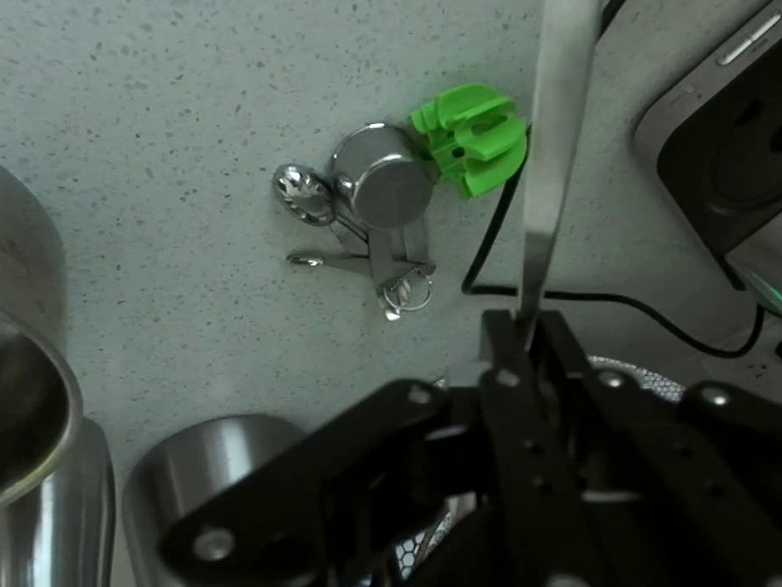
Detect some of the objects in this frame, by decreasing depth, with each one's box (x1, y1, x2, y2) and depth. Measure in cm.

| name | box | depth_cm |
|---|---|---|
| stainless steel canister | [122, 415, 302, 587] | 45.5 |
| metal measuring spoon | [287, 254, 435, 277] | 40.8 |
| metal measuring spoon | [274, 163, 367, 253] | 34.6 |
| green plastic clip | [410, 83, 527, 199] | 32.2 |

